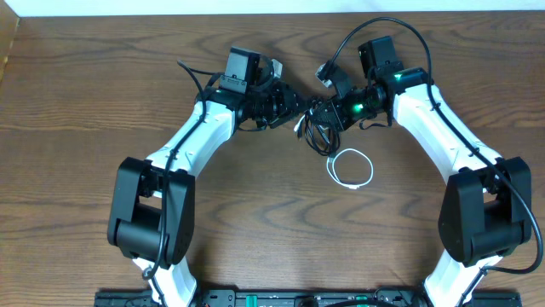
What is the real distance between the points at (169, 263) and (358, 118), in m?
0.443
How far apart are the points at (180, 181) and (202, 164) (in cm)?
9.3
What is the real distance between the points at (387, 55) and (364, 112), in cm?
11.2
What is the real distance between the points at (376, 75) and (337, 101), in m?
0.098
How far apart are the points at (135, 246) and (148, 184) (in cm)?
7.8
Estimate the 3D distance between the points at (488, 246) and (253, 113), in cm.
44.2
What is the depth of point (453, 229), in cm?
48.8
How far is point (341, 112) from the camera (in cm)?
74.2
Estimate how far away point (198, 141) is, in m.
0.541
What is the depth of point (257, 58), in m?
0.698
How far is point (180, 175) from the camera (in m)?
0.475
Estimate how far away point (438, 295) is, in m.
0.644
